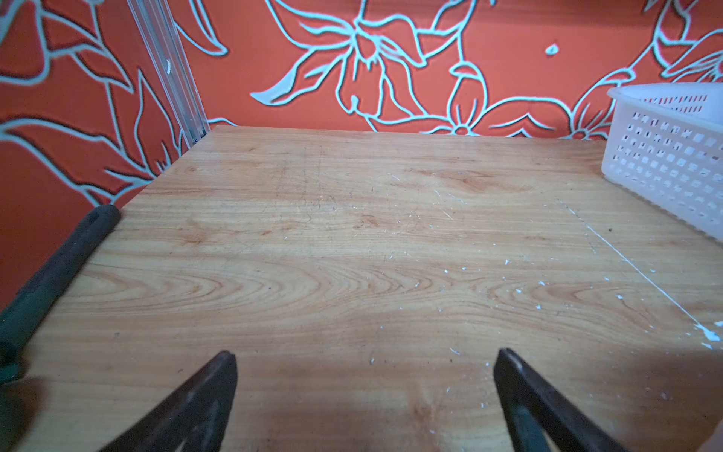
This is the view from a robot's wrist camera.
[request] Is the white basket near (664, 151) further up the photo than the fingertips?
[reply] Yes.
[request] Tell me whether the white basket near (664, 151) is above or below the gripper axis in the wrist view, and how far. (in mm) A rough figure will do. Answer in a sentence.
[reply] For the arm to point straight at the white basket near (664, 151), its up/down shift in the gripper's own frame is 20 millimetres up.
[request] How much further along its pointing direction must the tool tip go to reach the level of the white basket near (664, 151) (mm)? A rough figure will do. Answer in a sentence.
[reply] Ignoring sideways offset, the white basket near (664, 151) is ahead of the fingertips along the approach axis by 234 millimetres.
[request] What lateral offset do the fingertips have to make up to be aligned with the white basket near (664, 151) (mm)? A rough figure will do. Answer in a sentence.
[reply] Compared with the fingertips, the white basket near (664, 151) sits off to the side by 349 millimetres right.
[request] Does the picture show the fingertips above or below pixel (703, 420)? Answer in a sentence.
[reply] The fingertips appear above pixel (703, 420) in the picture.
